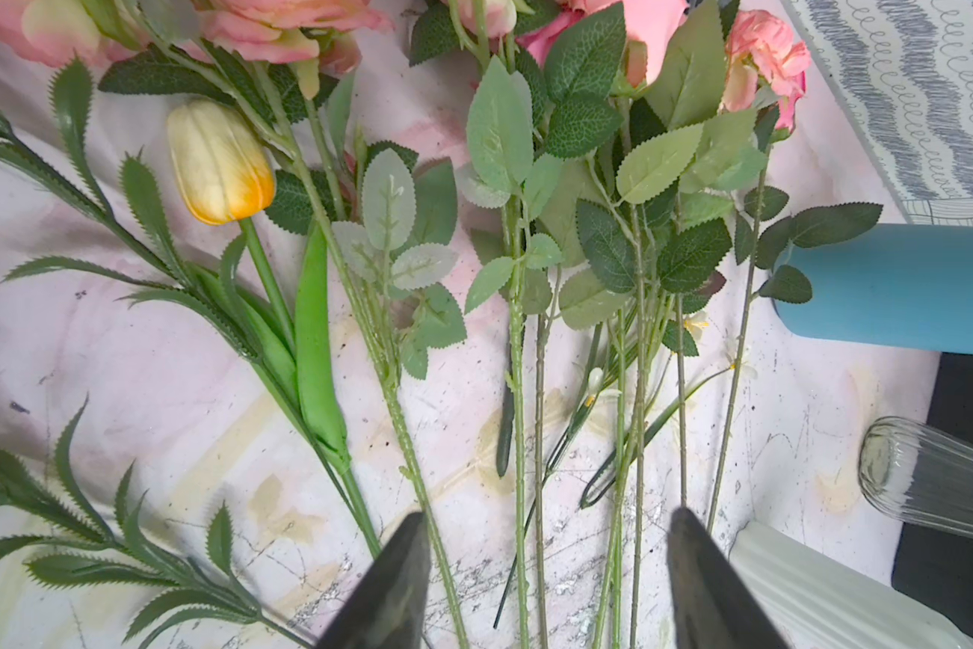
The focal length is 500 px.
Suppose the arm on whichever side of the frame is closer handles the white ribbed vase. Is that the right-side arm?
yes
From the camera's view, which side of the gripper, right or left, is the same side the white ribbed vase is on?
right
